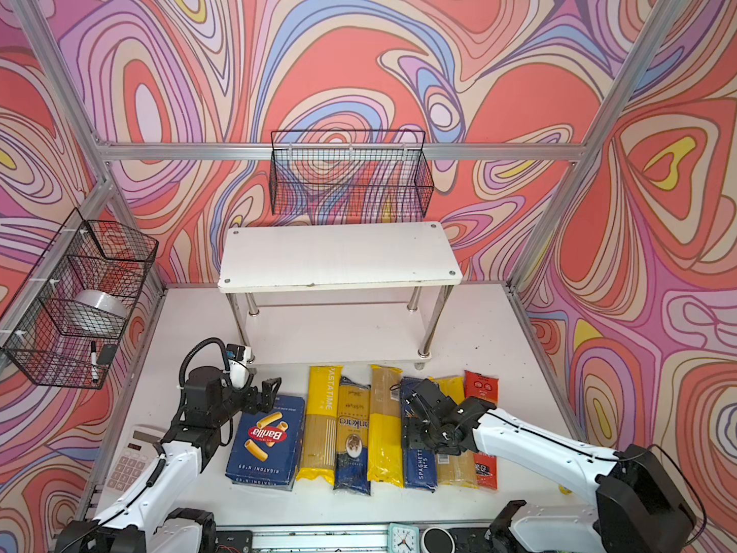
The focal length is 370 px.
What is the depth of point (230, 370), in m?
0.742
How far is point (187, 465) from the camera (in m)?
0.569
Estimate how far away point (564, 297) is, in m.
1.035
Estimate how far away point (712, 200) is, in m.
0.639
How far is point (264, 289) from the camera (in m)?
0.748
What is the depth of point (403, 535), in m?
0.751
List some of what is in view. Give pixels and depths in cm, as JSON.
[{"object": "pink round speaker", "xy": [437, 545], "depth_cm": 71.0}, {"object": "yellow Pastatime spaghetti bag", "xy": [320, 429], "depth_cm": 89.2}, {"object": "teal alarm clock", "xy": [403, 539], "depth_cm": 74.7}]
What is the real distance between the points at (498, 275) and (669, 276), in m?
0.577
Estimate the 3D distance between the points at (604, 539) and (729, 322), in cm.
45.0
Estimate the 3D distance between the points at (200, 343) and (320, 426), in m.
0.399
